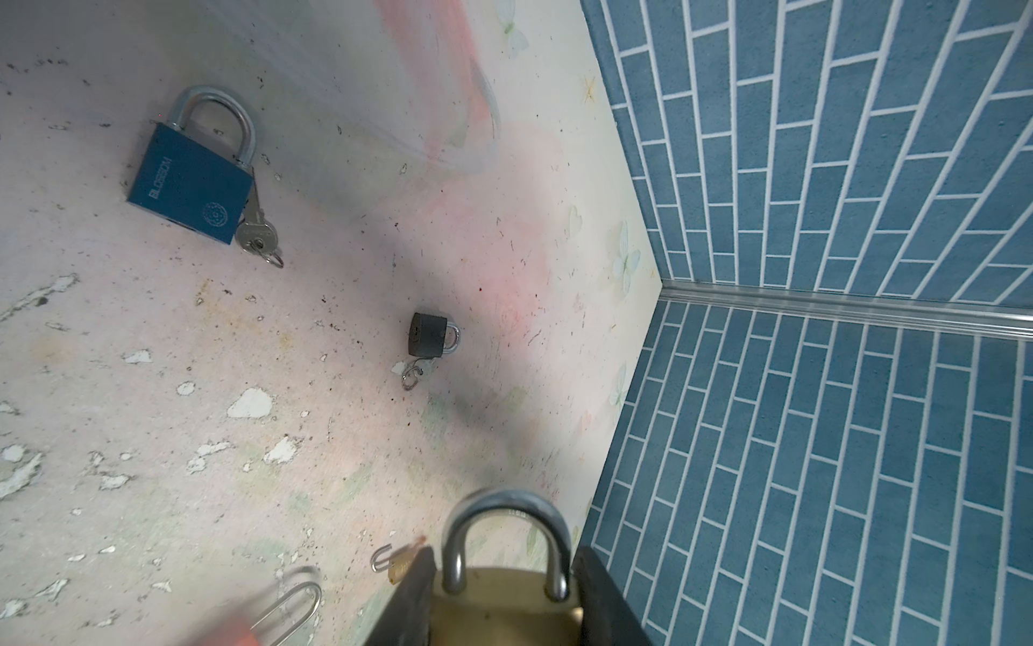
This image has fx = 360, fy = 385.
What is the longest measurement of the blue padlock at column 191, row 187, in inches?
2.6
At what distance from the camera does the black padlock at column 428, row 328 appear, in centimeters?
28.7
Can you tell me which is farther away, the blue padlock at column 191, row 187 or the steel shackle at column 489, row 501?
blue padlock
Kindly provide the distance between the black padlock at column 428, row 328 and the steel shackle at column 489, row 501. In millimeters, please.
216
